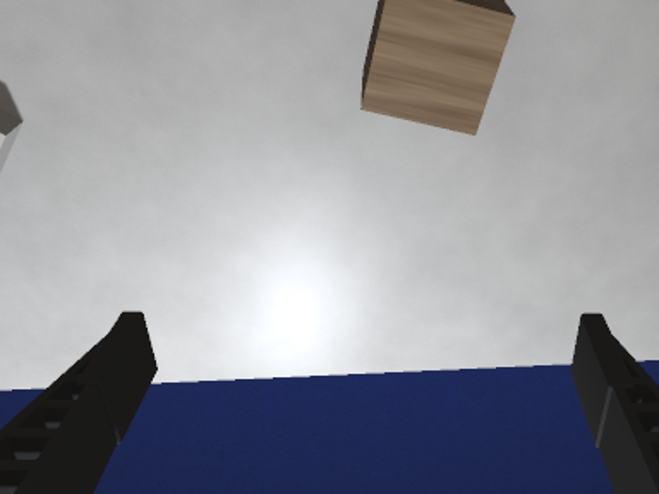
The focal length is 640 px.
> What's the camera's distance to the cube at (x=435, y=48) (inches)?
9.8
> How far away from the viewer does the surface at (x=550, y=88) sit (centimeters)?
30.3
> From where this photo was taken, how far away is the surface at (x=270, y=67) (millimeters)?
308
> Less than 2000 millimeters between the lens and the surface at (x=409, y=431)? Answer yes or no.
yes
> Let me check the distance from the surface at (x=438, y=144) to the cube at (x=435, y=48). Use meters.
0.080
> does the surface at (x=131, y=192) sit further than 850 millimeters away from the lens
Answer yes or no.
no
